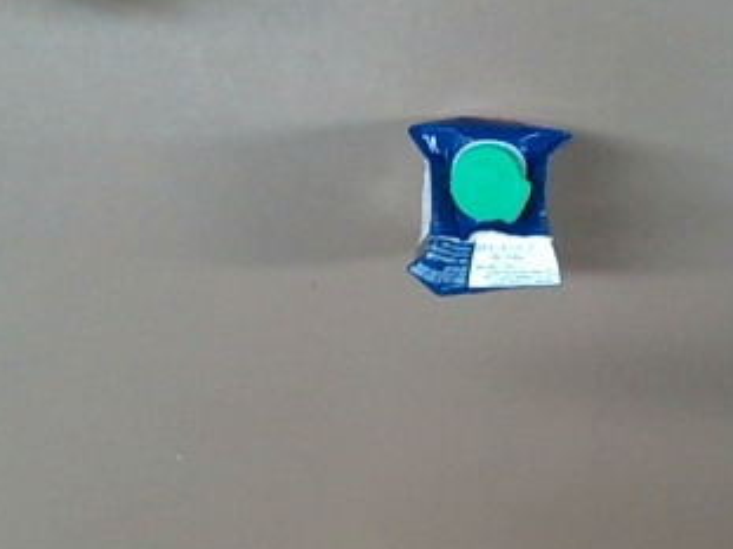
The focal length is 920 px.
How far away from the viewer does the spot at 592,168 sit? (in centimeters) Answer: Somewhere near 56.8 centimeters.
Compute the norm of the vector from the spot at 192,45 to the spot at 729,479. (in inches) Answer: 17.7 inches
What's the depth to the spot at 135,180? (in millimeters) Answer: Around 604 millimeters.
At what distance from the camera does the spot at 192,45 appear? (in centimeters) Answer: Approximately 58.5 centimeters.
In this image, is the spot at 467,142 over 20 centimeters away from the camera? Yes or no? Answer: Yes
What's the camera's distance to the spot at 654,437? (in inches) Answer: Looks like 23.4 inches.
